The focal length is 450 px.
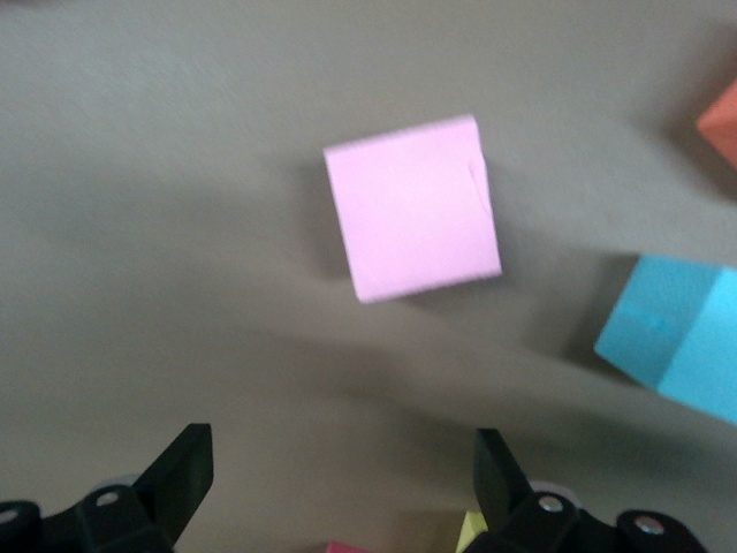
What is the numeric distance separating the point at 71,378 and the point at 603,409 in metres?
0.306

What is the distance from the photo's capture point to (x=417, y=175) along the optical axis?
176mm

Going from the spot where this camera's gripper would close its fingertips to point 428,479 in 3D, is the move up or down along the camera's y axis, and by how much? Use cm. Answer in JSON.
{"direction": "down", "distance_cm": 5.4}

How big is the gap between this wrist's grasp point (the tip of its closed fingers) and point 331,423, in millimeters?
96

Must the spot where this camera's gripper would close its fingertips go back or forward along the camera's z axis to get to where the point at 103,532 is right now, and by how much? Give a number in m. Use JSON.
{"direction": "back", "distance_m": 0.074}

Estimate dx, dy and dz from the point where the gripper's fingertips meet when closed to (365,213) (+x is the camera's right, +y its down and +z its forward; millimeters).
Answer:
(8, -89, 14)

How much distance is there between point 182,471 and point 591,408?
8.59 inches

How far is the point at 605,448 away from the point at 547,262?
11.5 centimetres

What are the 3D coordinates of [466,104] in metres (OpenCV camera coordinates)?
(0.048, -0.090, 0.225)

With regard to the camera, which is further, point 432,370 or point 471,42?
point 432,370

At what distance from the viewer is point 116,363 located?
254 mm

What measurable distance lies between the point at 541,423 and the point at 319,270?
0.502ft

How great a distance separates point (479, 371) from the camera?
0.249m

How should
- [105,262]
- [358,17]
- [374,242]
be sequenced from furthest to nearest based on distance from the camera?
[105,262], [358,17], [374,242]

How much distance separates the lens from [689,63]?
0.719 ft

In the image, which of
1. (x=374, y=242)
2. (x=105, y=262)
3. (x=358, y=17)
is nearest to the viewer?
(x=374, y=242)

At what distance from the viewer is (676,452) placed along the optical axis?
254 millimetres

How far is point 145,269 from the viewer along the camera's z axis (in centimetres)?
24.4

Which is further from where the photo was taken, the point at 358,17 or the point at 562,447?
the point at 562,447

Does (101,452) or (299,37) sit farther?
(101,452)

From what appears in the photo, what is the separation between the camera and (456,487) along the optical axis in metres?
0.262

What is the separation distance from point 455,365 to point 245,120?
173mm

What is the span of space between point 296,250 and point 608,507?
235mm

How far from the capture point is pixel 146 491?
113 mm

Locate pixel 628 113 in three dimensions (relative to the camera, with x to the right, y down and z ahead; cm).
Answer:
(13.0, -8.5, 22.4)

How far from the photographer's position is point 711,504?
0.850 feet

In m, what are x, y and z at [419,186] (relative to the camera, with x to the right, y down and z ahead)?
(0.019, -0.038, 0.176)
